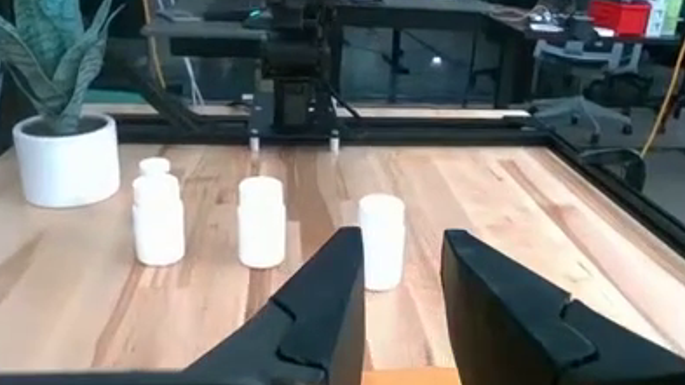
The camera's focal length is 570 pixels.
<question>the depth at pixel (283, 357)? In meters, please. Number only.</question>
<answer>0.062</answer>
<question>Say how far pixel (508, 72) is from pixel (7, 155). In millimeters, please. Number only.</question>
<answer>2718</answer>
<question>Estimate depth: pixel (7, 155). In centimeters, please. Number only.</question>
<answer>66.0</answer>
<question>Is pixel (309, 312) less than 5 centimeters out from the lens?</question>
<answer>nope</answer>
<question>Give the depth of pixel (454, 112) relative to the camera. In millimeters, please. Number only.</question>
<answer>881</answer>
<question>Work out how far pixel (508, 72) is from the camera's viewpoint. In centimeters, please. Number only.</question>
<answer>297.9</answer>
